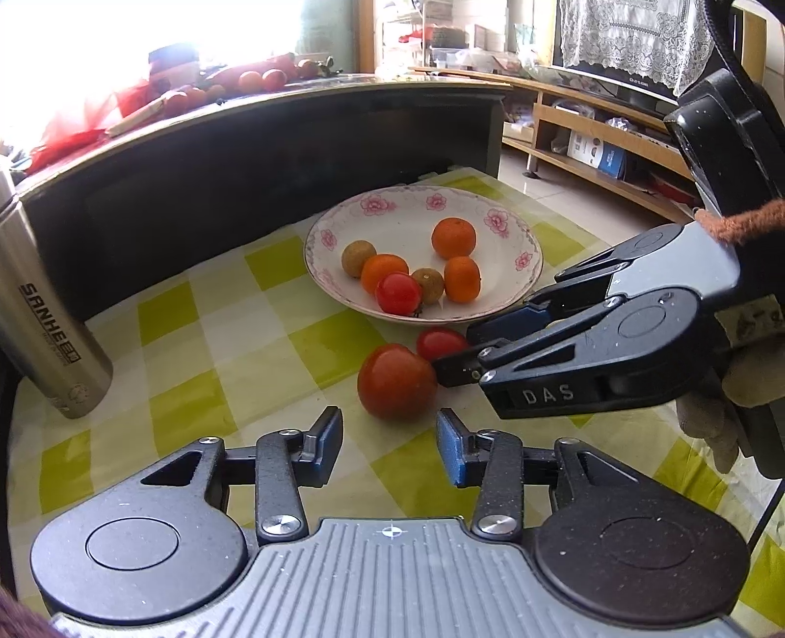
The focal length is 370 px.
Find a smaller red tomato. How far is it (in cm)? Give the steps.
Position in the image: (399, 295)
Edge pixels: (375, 290), (421, 297)
Size in pixels = √((421 - 375)² + (297 - 290)²) = 47 px
Physical size ≈ 3.0 cm
Distance = focal length · physical size / size in pixels = 370 · 3.0 / 47 = 23.6 cm
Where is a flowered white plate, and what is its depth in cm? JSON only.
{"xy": [396, 218], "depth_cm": 33.7}
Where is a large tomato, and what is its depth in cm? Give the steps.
Position in the image: (396, 382)
Edge pixels: (363, 364), (428, 406)
Size in pixels = √((428 - 363)² + (406 - 364)²) = 77 px
Physical size ≈ 4.2 cm
Distance = focal length · physical size / size in pixels = 370 · 4.2 / 77 = 20.2 cm
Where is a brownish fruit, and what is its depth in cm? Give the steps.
Position in the image: (429, 278)
Edge pixels: (423, 268), (437, 301)
Size in pixels = √((437 - 423)² + (301 - 268)²) = 36 px
Physical size ≈ 2.5 cm
Distance = focal length · physical size / size in pixels = 370 · 2.5 / 36 = 25.7 cm
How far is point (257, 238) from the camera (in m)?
0.343
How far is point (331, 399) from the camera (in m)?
0.220
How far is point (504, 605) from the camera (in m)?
0.041
